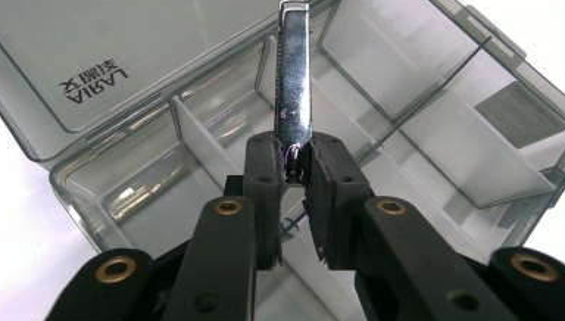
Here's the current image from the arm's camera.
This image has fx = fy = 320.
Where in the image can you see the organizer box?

(144, 72)

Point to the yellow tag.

No yellow tag in view, so I can't say.

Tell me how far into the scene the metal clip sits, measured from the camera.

10.9 cm

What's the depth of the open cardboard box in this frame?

I can't tell, because I don't see any open cardboard box.

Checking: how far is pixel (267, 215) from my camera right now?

7.7 cm

